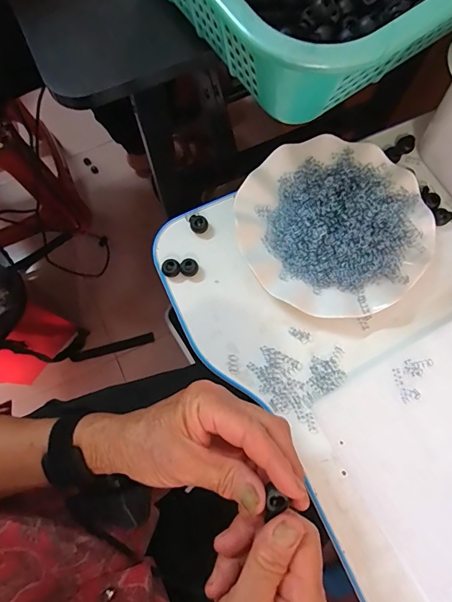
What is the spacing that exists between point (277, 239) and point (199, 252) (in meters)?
0.079

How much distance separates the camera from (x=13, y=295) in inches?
27.29

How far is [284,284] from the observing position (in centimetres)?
37.4

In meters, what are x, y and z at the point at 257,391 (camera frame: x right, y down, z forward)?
(0.029, 0.083, 0.363)

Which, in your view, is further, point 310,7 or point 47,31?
point 47,31

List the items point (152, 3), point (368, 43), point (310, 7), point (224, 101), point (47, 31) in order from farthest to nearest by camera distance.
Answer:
point (224, 101), point (152, 3), point (47, 31), point (310, 7), point (368, 43)

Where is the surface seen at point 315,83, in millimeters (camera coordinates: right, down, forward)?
(62, -151, 274)

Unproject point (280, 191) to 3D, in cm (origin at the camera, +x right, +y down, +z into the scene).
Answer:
(5.5, -11.1, 40.2)

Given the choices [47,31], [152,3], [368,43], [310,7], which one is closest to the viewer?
[368,43]

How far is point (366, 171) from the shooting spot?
0.393 m

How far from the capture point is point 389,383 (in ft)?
1.170

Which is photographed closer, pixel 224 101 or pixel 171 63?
pixel 171 63

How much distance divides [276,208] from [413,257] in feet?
0.456

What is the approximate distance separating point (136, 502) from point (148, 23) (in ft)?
1.386

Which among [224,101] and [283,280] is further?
[224,101]

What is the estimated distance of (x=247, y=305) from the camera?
0.383 m

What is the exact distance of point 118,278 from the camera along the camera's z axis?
3.540 ft

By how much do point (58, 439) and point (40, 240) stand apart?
0.931m

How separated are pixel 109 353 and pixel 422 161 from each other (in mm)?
843

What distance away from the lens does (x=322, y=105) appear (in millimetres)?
293

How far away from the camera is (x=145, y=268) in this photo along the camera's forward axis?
3.434 ft

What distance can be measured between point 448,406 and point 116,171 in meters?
1.061

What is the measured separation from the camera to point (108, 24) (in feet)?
1.202
